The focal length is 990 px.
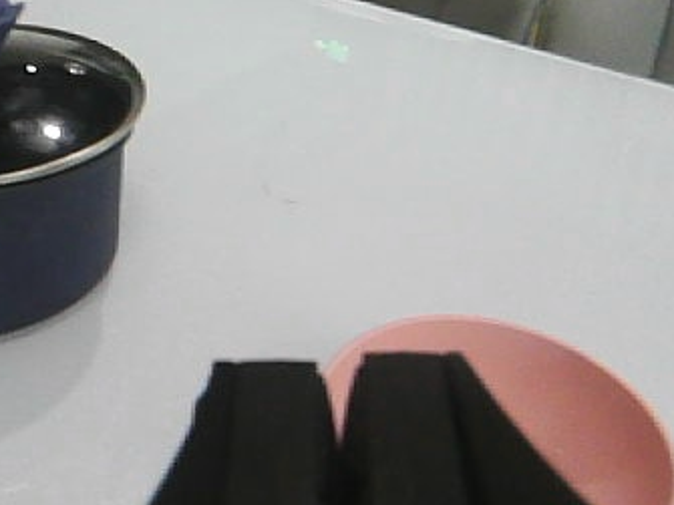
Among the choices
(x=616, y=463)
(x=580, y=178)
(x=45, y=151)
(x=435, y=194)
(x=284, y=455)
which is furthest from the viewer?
(x=580, y=178)

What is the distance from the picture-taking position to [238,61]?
0.80m

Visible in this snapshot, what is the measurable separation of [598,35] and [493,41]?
0.750 feet

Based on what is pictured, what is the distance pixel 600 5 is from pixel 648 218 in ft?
1.61

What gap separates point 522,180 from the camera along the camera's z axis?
67.7 cm

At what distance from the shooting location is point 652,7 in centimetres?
108.6

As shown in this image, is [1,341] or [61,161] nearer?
[61,161]

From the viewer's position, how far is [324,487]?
3.53 inches

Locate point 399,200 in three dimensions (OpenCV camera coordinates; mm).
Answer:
(40, -33, 630)

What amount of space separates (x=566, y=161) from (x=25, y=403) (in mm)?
426

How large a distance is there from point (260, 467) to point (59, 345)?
0.40 m

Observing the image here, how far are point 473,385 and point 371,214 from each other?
1.654 ft

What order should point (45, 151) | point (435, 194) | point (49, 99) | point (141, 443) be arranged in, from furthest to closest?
point (435, 194)
point (49, 99)
point (45, 151)
point (141, 443)

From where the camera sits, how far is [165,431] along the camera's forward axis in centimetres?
43.2

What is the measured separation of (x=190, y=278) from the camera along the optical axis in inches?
20.75

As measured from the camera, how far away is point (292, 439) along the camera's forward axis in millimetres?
96

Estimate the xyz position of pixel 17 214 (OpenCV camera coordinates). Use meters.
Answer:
(-0.137, -0.016, 0.424)

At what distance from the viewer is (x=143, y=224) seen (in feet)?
1.86

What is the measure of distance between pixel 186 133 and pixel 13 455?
12.24 inches

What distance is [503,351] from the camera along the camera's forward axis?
0.43 metres

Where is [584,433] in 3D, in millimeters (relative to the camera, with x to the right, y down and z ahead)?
(98, 71, 404)

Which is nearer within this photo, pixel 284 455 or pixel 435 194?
pixel 284 455

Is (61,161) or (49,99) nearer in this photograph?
(61,161)
